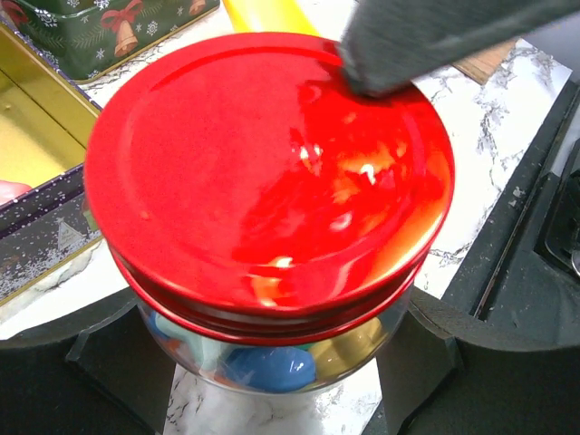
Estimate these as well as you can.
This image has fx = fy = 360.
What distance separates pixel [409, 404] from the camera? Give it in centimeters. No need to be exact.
Roughly 9 centimeters.
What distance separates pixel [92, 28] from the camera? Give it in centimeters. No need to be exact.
Roughly 21 centimeters.
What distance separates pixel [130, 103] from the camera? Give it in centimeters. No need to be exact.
Roughly 6 centimeters.
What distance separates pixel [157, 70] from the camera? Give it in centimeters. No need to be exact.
Roughly 7 centimeters.
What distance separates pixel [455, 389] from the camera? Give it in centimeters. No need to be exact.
Roughly 7 centimeters.
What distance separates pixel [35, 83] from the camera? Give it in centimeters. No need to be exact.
Roughly 18 centimeters.
